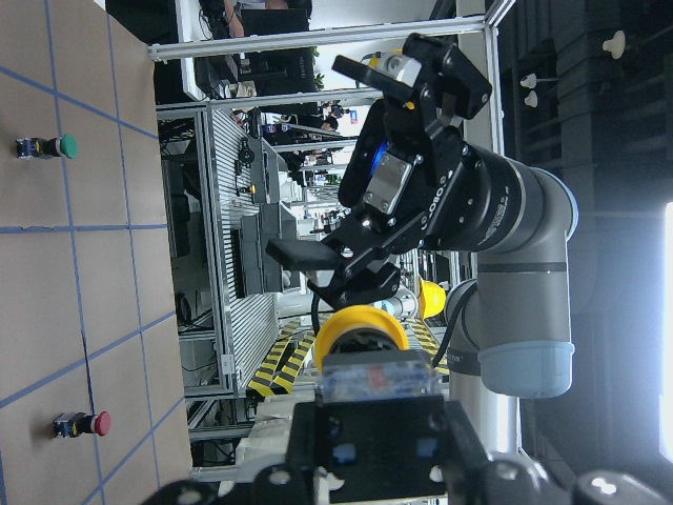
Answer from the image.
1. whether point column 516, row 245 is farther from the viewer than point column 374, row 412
Yes.
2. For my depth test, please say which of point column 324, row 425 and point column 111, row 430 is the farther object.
Point column 111, row 430.
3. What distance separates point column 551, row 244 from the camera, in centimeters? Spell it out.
Thirty-nine centimetres.
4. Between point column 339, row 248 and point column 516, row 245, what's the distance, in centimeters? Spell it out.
Sixteen centimetres.
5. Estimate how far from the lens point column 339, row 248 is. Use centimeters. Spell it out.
Twenty-eight centimetres.
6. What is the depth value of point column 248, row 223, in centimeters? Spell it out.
Two hundred ten centimetres.
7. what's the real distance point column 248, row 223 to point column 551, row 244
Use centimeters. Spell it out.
One hundred eighty-one centimetres.
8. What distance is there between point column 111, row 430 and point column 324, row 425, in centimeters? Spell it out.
One hundred centimetres.
